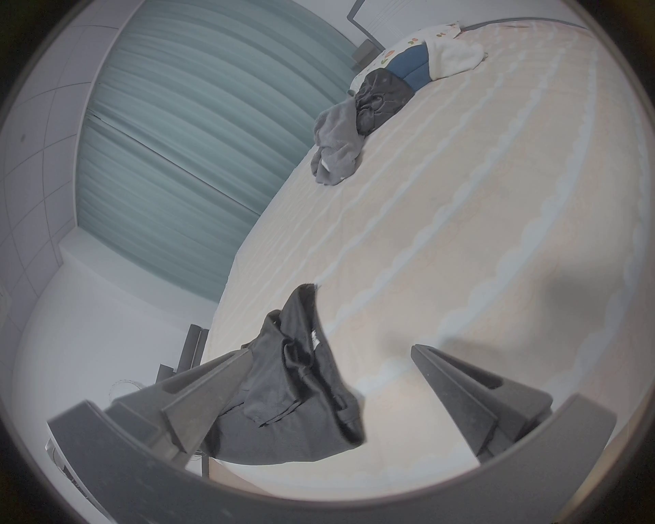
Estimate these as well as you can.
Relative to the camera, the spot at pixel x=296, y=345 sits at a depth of 0.201 meters.
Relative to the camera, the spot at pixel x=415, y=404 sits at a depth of 0.092 meters.
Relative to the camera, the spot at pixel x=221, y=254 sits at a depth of 1.874 meters.
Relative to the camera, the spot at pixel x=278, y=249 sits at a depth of 0.479 meters.
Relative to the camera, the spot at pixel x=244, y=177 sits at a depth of 1.395 meters.
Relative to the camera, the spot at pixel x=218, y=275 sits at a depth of 2.056 meters.
